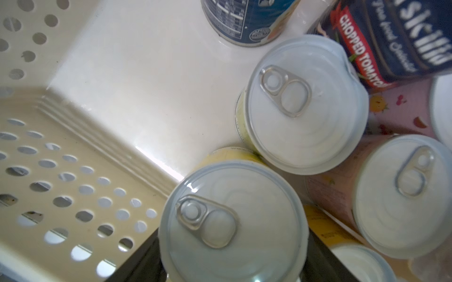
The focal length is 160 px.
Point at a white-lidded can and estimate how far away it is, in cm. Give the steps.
Pixel: (232, 207)
Opposite edges: (162, 214), (305, 214)
Size in the image = 305 − 162 = 143 px
Physical size ≈ 6.9 cm
Distance from the camera = focal length × physical size / size in the image = 160 × 6.9 / 143 = 7.7 cm
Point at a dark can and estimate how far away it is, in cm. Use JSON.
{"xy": [391, 48], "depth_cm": 7.9}
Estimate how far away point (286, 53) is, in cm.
9.1
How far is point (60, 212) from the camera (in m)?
0.084
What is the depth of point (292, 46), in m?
0.091
